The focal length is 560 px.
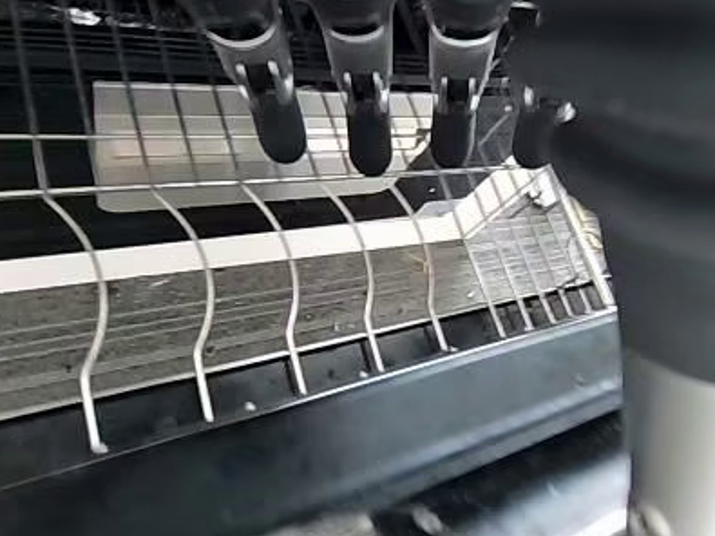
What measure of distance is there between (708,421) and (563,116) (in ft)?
0.30

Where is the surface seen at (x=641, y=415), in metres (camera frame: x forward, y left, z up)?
(0.073, -0.040, -0.021)

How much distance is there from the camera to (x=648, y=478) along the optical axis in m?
0.08

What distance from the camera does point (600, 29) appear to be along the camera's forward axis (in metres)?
0.05

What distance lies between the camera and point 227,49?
0.14m

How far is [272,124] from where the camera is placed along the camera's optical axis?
0.17m

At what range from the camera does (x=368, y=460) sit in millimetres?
191

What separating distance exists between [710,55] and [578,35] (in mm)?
14

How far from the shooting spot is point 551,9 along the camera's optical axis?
5.8 cm

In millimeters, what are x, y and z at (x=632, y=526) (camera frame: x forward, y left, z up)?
(87, -46, -43)

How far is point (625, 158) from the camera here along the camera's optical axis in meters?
0.06

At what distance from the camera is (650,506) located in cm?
8.0

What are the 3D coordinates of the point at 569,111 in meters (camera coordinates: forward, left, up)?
(0.125, -0.049, 0.036)

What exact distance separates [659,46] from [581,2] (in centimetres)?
1.0

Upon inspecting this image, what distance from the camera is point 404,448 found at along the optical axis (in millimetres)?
194

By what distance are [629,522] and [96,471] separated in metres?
0.15
